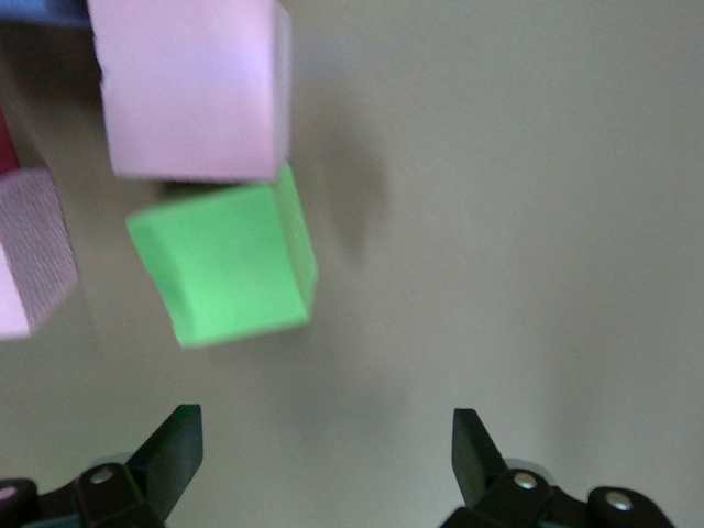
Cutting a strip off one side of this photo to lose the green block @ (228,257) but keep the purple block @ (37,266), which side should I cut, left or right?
right
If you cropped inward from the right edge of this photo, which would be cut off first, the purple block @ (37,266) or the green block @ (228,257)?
the green block
